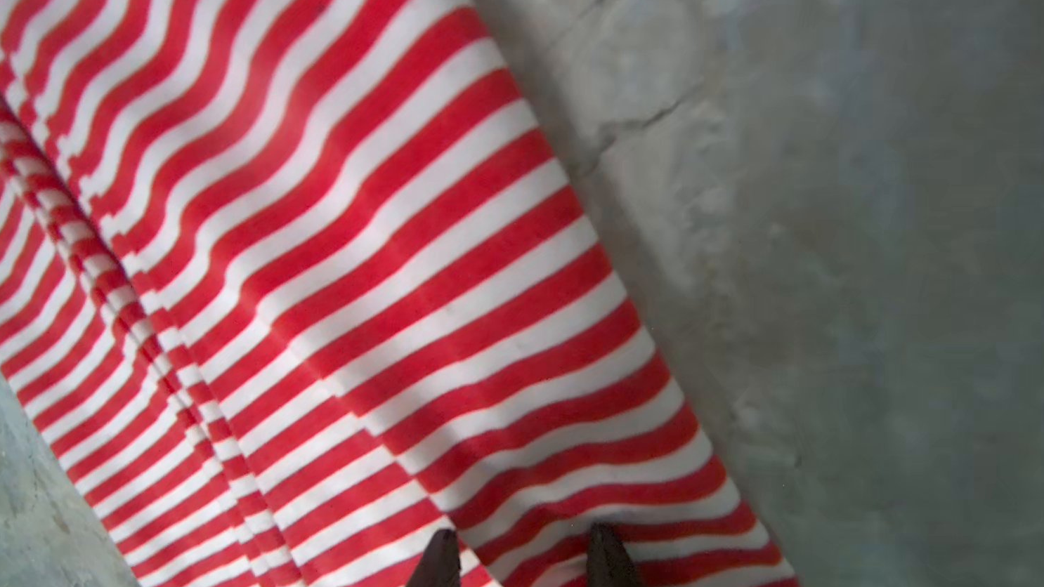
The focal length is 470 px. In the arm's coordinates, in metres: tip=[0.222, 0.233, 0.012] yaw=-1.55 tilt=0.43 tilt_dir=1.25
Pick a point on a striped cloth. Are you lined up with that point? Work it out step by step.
Striped cloth: at (171, 88)
Spot straight below the gripper: (514, 554)
Error right in the image ≈ -0.070 m
Error up in the image ≈ 0.082 m
Image right, in the arm's axes = (cos(yaw), sin(yaw)) = (cos(-1.55), sin(-1.55)) = (0.021, -1.000)
Image up, in the arm's axes = (-sin(yaw), cos(yaw)) = (1.000, 0.021)
Move = error right * image right + error up * image up = -0.070 * (0.021, -1.000) + 0.082 * (1.000, 0.021) = (0.081, 0.072) m
New position = tip + move = (0.222, 0.233) + (0.081, 0.072) = (0.303, 0.305) m
Length of the move = sqrt(0.081^2 + 0.072^2) = 0.108 m
Lined up (within 0.02 m)? 0.108 >= 0.02, so no
